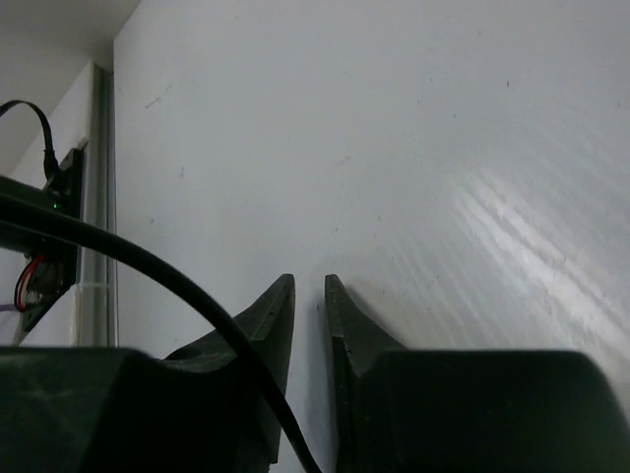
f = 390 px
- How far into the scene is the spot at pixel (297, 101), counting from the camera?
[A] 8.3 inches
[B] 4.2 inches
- A
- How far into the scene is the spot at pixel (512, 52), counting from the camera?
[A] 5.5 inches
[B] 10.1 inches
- A
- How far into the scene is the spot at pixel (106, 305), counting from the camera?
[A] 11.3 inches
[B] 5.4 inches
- A
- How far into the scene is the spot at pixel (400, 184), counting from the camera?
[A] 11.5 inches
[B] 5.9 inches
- B
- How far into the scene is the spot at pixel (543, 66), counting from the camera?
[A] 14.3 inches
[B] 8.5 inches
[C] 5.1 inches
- C
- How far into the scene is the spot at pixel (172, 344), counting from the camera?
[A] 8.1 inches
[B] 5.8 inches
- A
